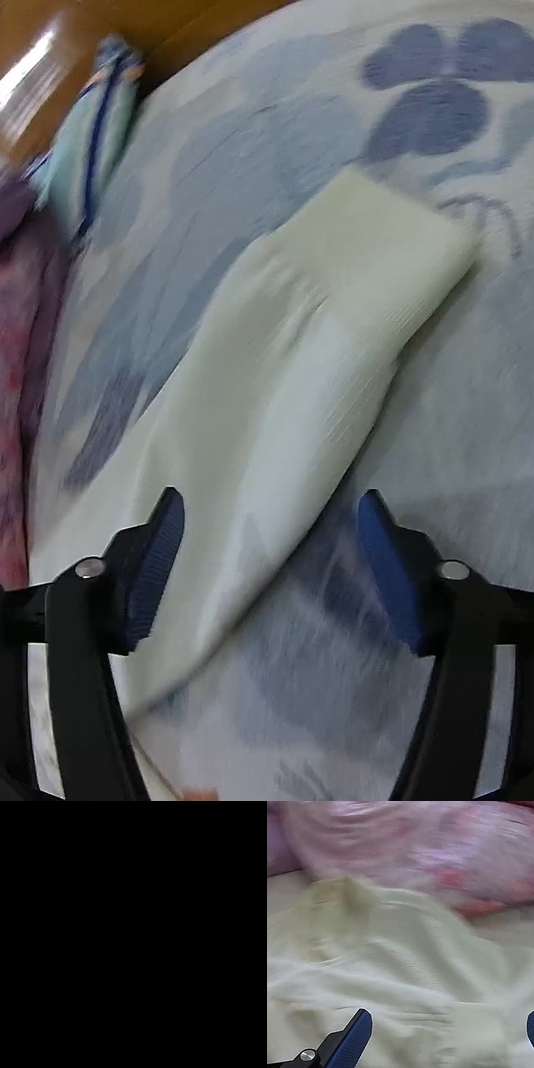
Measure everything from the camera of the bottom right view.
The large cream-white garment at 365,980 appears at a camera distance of 24.0 cm.
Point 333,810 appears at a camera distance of 36.0 cm.
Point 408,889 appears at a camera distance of 29.6 cm.
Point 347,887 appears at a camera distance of 32.8 cm.
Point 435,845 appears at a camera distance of 31.1 cm.
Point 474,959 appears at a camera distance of 25.7 cm.
